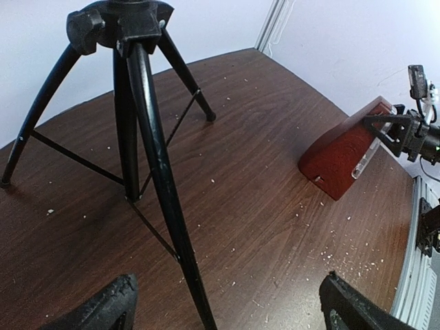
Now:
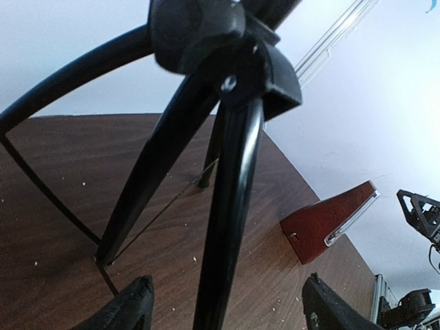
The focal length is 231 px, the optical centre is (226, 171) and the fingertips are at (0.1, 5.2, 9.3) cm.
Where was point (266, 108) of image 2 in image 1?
[145, 47]
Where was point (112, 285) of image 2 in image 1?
[143, 217]
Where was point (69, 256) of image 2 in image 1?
[108, 203]
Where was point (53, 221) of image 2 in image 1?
[92, 181]
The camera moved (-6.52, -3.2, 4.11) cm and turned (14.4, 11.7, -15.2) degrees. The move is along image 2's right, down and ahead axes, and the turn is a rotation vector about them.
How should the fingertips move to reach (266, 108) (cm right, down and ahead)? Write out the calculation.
In image 1: (145, 47)
Lens distortion: significant, but it mostly cancels in the depth
Corrected for the turn = (145, 47) rotated by (-14.4, -11.7, 15.2) degrees = (128, 86)
Disparity in x = 128 - 266 = -138 px
Pixels from centre = 128 - 226 = -98 px
Depth = (focal length * move right - pixels from centre * move ahead) / disparity = (231 * (-6.52) - (-98) * 4.11) / (-138) = (-1506.12 - (-402.78)) / (-138) = -1103.34 / (-138) = 8.0 cm
Right of the camera = (x - centre x) * depth / focal length = (266 - 226) * 8.0 / 231 = 1.4 cm
Down from the camera = (y - centre y) * depth / focal length = (108 - 171) * 8.0 / 231 = -2.2 cm
From the fingertips = (right, down, depth) - fingertips = (1.4, -2.2, 8.0) - (0.1, 5.2, 9.3) = (1.3, -7.4, -1.3) cm
Between the fingers? no
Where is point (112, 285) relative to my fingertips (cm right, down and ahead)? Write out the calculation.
In image 1: (143, 217)
Lens distortion: too large to triangulate
Estimated depth: about 20.7 cm
Right of the camera: about -12.2 cm
Down from the camera: about 12.2 cm
From the fingertips = (right, down, depth) - fingertips = (-12.2, 12.2, 20.7) - (0.1, 5.2, 9.3) = (-12.3, 7.0, 11.4) cm
Between the fingers? no
